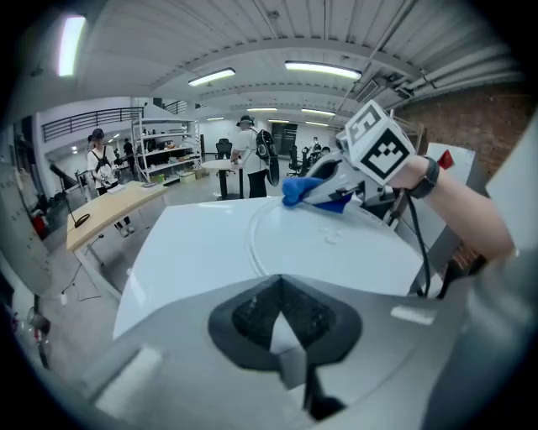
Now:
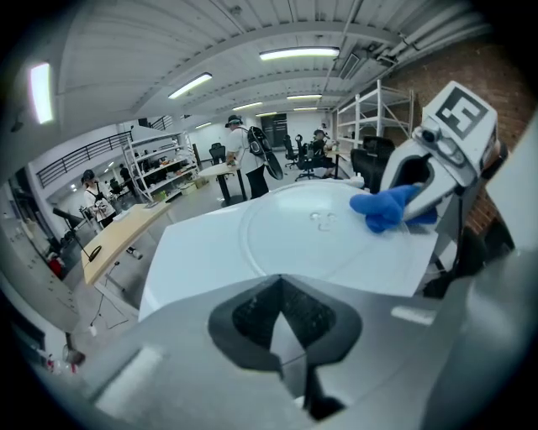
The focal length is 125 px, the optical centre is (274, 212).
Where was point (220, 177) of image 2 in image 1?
[221, 172]
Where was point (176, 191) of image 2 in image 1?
[174, 176]
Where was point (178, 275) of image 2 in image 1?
[173, 256]
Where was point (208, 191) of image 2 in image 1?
[206, 184]
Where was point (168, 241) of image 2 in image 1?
[166, 221]
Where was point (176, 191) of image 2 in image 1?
[174, 177]
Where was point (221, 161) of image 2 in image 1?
[225, 157]
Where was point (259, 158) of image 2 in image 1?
[263, 161]
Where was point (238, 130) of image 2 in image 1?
[248, 131]
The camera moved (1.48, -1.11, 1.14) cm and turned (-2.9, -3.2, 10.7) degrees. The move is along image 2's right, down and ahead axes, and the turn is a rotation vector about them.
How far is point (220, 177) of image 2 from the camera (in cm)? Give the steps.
Same point in image 1: (221, 172)
Lens distortion: small
Without the rotation = (221, 172) rotated by (2.9, 3.2, -10.7) degrees = (221, 176)
Shift in x = 221 - 220 = 1 px, too small to triangulate
Depth by eye ≈ 199.4 cm
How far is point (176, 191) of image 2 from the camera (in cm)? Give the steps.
Same point in image 1: (174, 177)
Lens distortion: too large to triangulate
Depth by eye ≈ 321.7 cm
